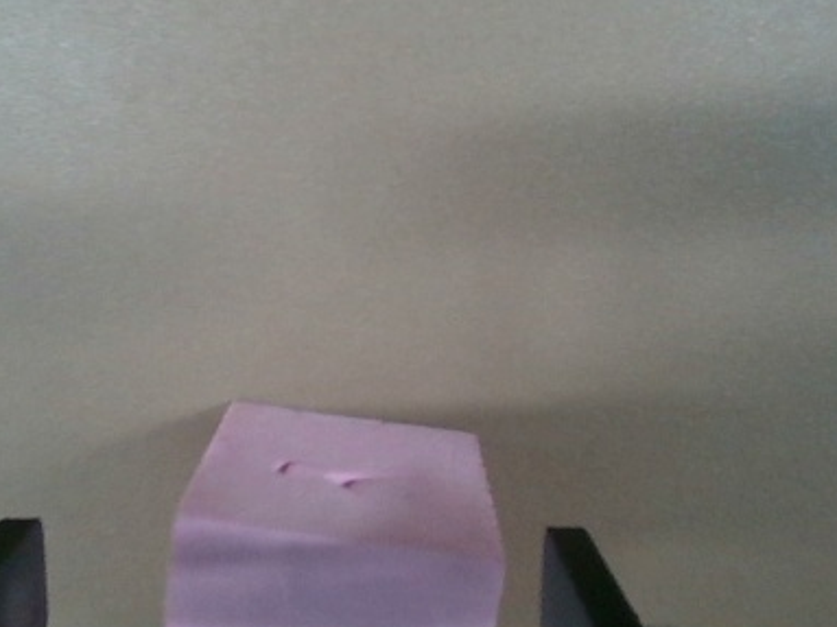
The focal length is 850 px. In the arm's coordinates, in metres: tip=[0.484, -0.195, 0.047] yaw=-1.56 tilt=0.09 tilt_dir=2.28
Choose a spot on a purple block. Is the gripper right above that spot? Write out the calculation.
Purple block: pixel (333, 590)
Going straight down, the gripper lands at: (294, 569)
Error right in the image ≈ 0.008 m
Error up in the image ≈ -0.001 m
Image right, in the arm's axes = (cos(yaw), sin(yaw)) = (cos(-1.56), sin(-1.56)) = (0.011, -1.000)
Image up, in the arm's axes = (-sin(yaw), cos(yaw)) = (1.000, 0.011)
Move = error right × image right + error up × image up = 0.008 × (0.011, -1.000) + (-0.001) × (1.000, 0.011) = (-0.001, -0.008) m
Target = tip + move = (0.484, -0.195) + (-0.001, -0.008) = (0.483, -0.203) m
Length of the move = √((-0.001)² + (-0.008)²) = 0.008 m
Lined up (within 0.02 m)? 0.008 < 0.02, so yes
